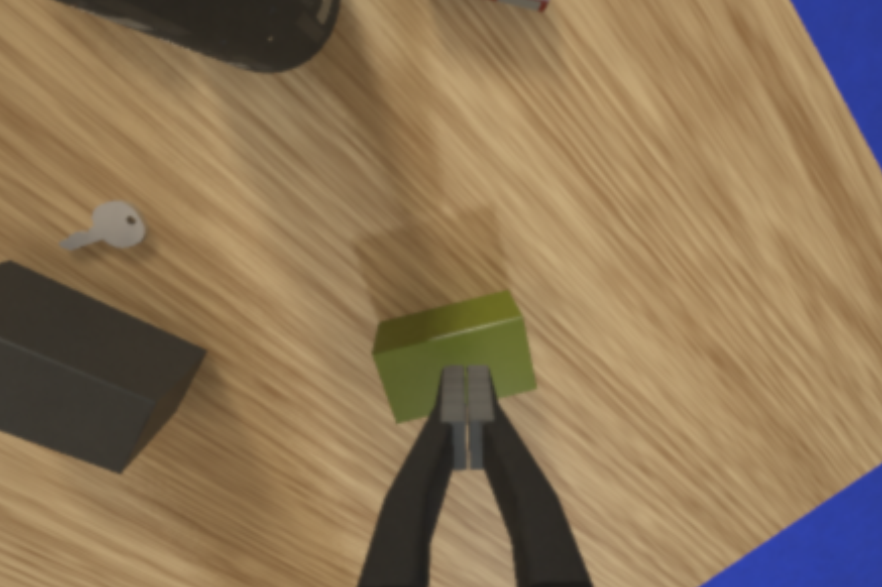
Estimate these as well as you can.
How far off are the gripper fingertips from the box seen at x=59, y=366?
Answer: From the end effector fingertips to the box seen at x=59, y=366 it is 16.0 centimetres.
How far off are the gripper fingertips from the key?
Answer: From the end effector fingertips to the key it is 17.5 centimetres.
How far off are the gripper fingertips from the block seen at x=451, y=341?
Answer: From the end effector fingertips to the block seen at x=451, y=341 it is 2.5 centimetres.
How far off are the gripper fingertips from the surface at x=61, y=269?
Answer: From the end effector fingertips to the surface at x=61, y=269 it is 19.8 centimetres.
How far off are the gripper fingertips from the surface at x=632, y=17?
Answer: From the end effector fingertips to the surface at x=632, y=17 it is 17.5 centimetres.
